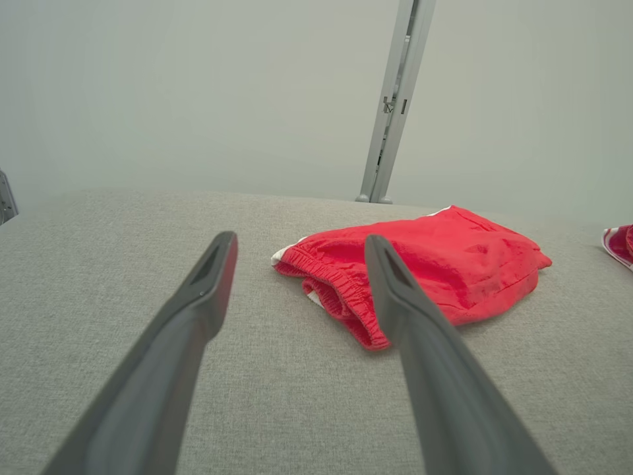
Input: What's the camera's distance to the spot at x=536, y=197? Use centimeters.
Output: approx. 96.0 cm
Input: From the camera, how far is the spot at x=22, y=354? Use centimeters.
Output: approx. 21.4 cm
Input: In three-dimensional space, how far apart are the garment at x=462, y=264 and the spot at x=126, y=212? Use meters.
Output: approx. 0.396 m
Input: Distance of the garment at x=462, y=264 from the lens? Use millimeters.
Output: approx. 294 mm
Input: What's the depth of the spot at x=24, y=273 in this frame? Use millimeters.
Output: approx. 283 mm
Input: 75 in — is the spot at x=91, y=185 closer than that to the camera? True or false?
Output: true
